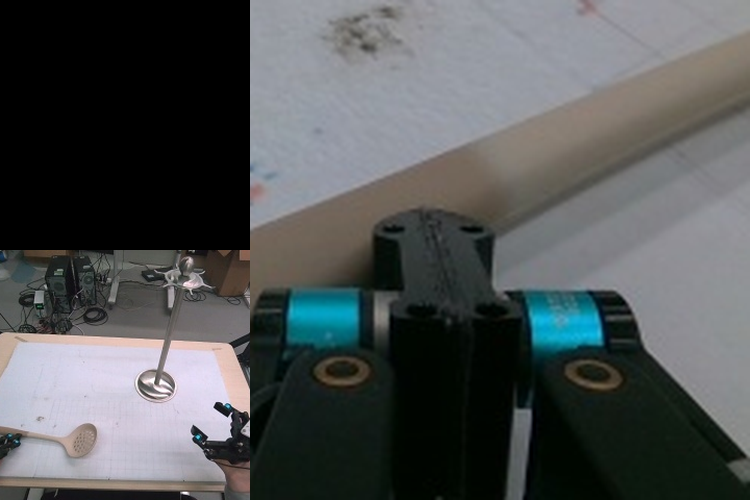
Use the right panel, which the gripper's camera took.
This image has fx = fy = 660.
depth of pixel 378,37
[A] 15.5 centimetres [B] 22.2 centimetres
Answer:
A
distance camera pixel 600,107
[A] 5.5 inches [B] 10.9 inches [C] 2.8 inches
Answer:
A
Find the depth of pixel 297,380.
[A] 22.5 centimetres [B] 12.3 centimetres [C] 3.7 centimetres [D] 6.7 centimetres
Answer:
D
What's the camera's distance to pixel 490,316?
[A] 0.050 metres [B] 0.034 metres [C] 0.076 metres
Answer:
C
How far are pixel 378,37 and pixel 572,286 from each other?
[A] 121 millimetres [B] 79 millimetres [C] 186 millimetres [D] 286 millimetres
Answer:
B
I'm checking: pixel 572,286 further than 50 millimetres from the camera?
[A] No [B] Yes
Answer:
B
